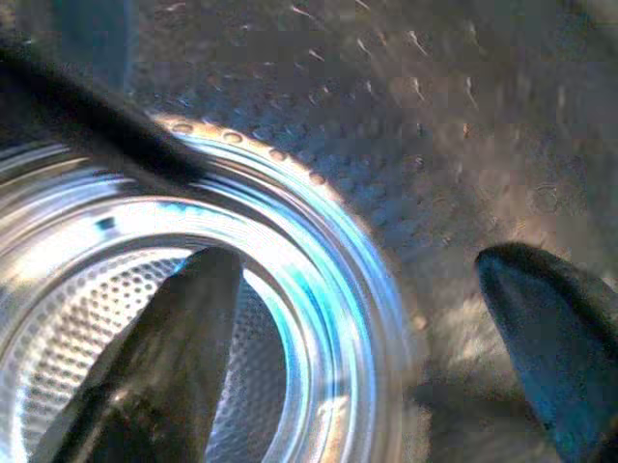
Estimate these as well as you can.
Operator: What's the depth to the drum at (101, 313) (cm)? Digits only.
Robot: 43.8
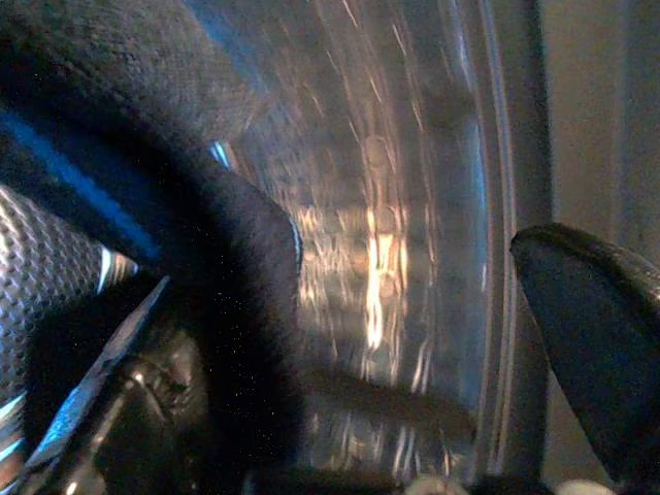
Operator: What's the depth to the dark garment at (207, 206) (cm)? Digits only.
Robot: 6.0
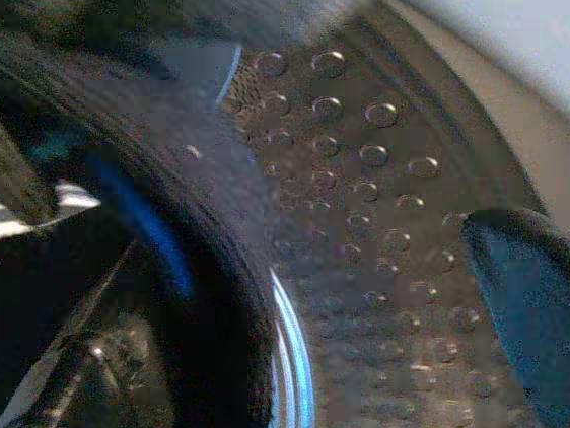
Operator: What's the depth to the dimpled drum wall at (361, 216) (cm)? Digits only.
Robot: 31.6
